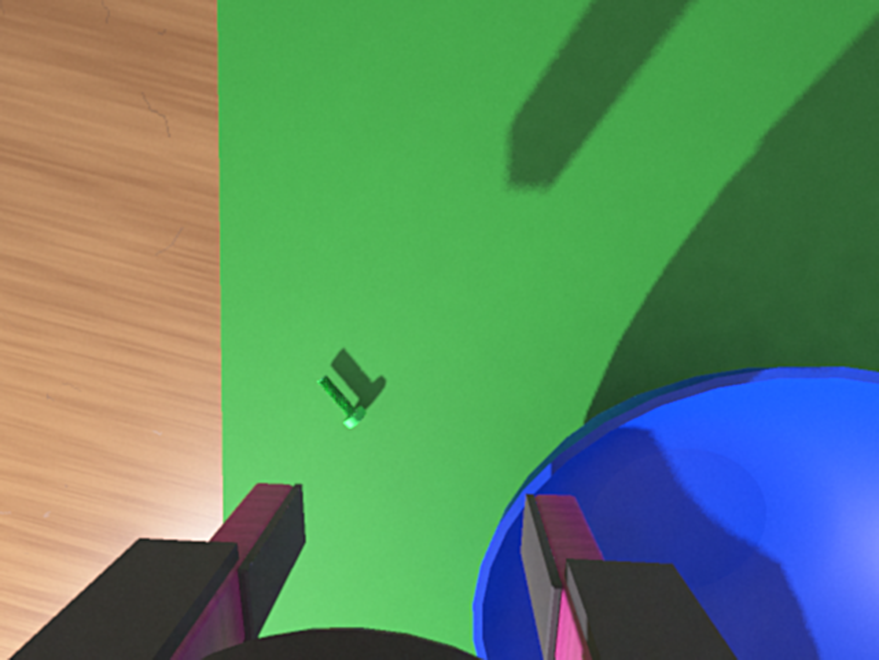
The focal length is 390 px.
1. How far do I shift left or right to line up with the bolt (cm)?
3 to the left
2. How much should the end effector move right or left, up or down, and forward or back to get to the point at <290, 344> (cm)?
6 to the left, 4 up, 6 forward
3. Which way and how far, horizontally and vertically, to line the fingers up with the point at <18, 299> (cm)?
17 to the left, 5 up
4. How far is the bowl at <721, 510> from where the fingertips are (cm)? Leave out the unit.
14
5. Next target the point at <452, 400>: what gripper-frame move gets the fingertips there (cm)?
1 to the right, 1 up, 6 forward
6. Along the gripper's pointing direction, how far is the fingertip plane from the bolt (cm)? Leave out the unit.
5
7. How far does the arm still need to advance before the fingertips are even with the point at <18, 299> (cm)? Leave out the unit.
6
